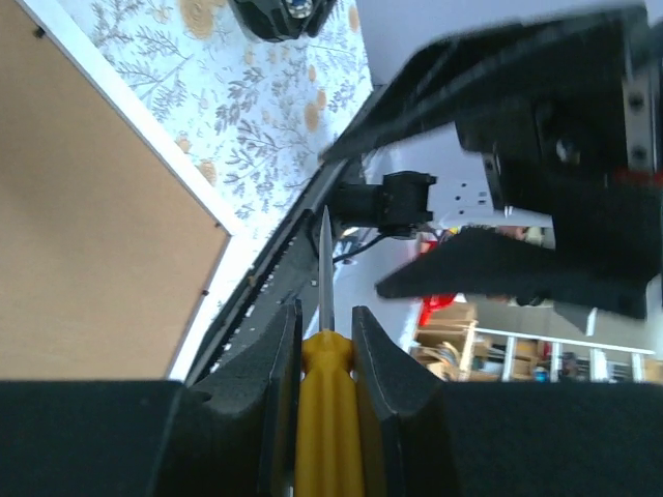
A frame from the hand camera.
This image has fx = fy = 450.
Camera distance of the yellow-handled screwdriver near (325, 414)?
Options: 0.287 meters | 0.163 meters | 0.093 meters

0.093 meters

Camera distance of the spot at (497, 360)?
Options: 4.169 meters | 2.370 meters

4.169 meters

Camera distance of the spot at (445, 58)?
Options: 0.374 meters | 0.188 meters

0.188 meters

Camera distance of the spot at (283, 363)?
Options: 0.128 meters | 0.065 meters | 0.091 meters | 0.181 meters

0.091 meters

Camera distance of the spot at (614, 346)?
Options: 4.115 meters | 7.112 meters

4.115 meters

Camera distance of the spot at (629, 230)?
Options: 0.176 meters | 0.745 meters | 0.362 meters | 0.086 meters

0.176 meters

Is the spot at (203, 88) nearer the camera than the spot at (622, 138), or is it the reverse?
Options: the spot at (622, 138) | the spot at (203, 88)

the spot at (622, 138)

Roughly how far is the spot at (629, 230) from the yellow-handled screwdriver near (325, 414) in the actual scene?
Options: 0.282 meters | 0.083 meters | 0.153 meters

0.153 meters

